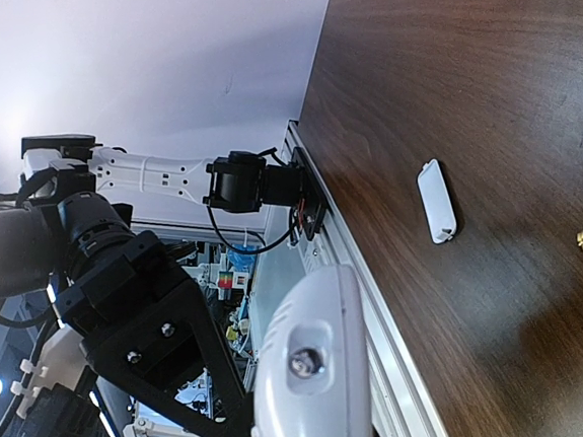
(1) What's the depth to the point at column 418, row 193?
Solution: 0.263 m.
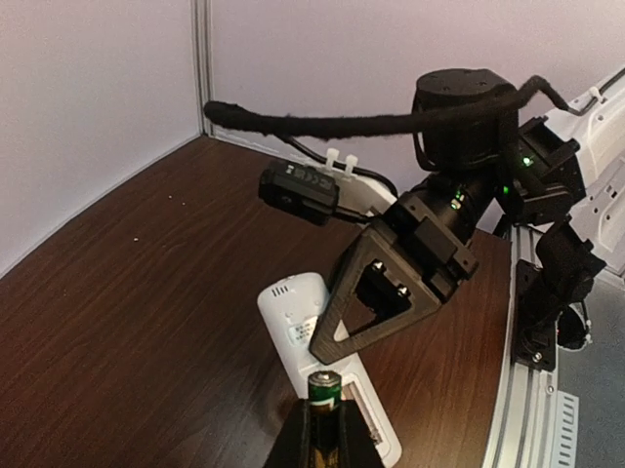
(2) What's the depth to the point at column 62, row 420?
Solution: 0.244 m.
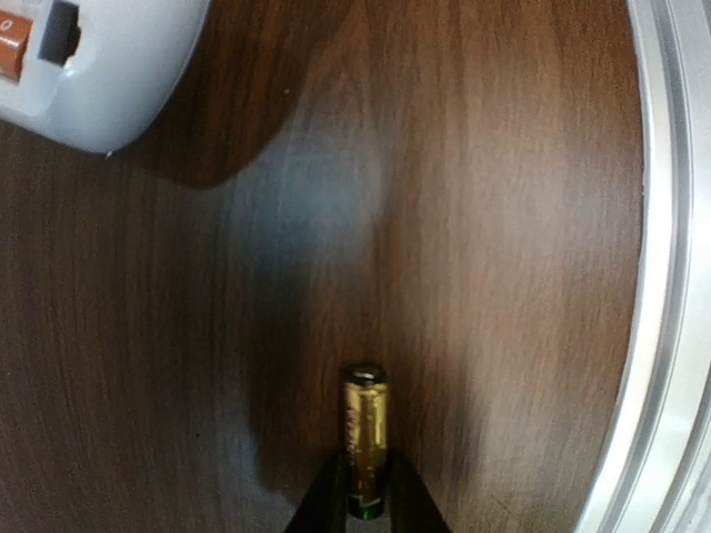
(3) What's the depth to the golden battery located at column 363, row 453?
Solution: 0.087 m.
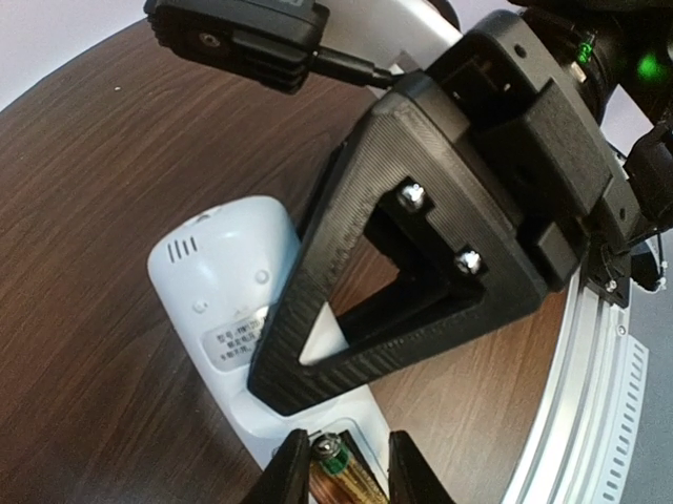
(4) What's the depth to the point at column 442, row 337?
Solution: 0.085 m.
